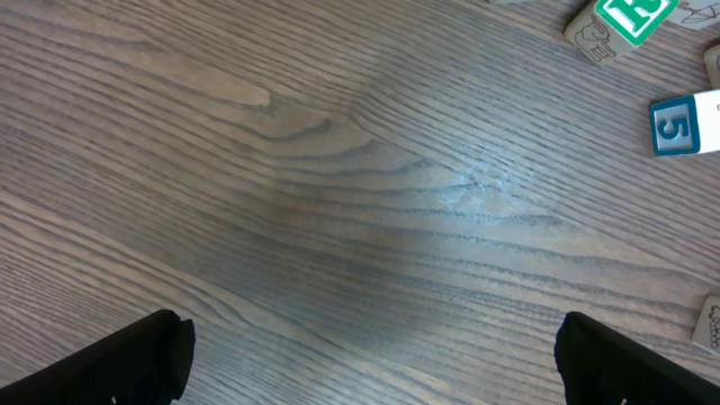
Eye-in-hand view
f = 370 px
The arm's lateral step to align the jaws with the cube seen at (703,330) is 19.7 centimetres to the right.
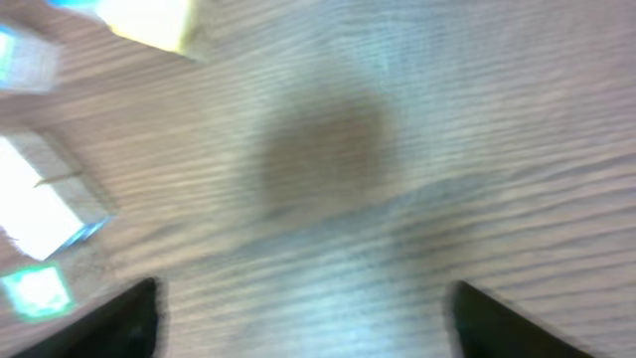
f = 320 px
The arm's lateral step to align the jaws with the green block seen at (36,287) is 15.7 centimetres to the left.
